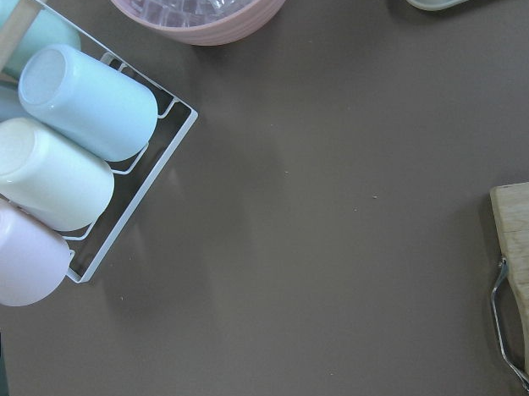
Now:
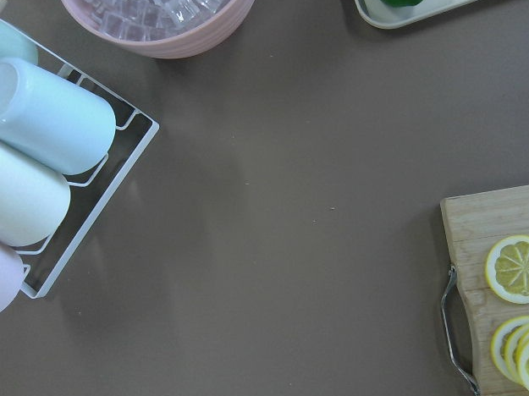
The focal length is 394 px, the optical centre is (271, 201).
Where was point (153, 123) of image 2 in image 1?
[192, 111]
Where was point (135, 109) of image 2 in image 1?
[173, 97]
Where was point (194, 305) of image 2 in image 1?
[233, 292]
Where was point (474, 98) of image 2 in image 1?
[528, 80]
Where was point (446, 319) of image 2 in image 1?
[495, 313]
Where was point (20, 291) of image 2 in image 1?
[66, 276]
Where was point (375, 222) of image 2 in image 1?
[420, 211]
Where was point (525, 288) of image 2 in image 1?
out of view
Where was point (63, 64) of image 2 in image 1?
[105, 52]
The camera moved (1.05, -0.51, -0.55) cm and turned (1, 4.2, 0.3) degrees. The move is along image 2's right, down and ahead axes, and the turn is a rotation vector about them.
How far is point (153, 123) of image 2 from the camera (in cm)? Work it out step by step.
In image 1: (192, 111)
Lens distortion: small
Without the rotation = (192, 111) rotated by (-1, -4.2, -0.3) degrees = (161, 117)
Shift in x = 161 - 153 = 8 px, too small to triangulate
Depth by eye ≈ 41.7 cm
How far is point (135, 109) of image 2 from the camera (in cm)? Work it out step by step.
In image 1: (173, 97)
Lens distortion: small
Without the rotation = (173, 97) rotated by (-1, -4.2, -0.3) degrees = (142, 103)
Shift in x = 142 - 135 = 7 px, too small to triangulate
Depth by eye ≈ 42.1 cm
